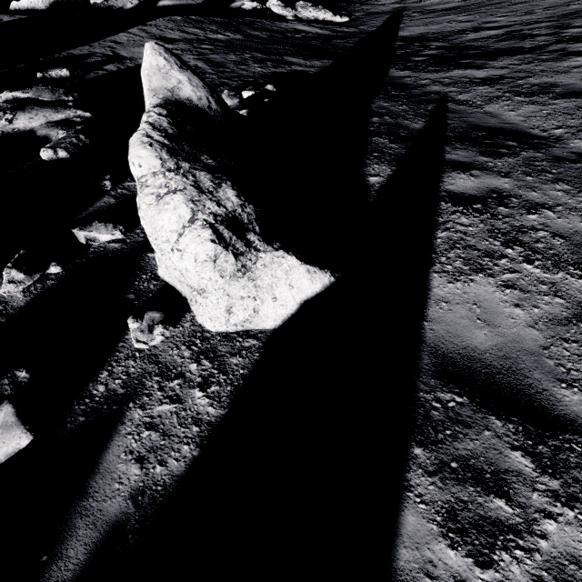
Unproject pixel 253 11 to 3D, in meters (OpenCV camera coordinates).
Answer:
(-2.47, -18.29, 19.03)

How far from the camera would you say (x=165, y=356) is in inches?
123

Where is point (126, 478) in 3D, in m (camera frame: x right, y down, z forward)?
(-1.39, 1.59, 2.47)

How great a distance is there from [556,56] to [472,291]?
30.9 ft

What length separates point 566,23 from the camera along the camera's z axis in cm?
965

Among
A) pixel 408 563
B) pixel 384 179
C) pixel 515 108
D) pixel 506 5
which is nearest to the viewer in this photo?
pixel 408 563

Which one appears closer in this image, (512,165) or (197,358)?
(197,358)

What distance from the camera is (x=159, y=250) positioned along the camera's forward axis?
305 cm

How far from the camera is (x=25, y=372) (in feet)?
9.23

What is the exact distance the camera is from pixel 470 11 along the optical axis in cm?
1323

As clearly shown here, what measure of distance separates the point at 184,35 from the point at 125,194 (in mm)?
12653

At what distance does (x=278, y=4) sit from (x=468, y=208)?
21.1 m

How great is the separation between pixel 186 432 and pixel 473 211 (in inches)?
187

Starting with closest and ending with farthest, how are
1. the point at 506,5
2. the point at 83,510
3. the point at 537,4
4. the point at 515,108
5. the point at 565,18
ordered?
the point at 83,510 → the point at 515,108 → the point at 565,18 → the point at 537,4 → the point at 506,5

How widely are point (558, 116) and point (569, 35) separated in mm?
5632

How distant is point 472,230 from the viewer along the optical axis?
4.12m

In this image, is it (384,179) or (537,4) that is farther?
(537,4)

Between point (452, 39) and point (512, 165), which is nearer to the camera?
point (512, 165)

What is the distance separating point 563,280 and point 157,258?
495 cm

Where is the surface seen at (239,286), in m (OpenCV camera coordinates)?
(-0.55, -0.04, 3.10)

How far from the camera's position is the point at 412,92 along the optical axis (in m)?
7.88

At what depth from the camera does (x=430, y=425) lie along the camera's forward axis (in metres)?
2.66

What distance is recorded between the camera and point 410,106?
7148mm
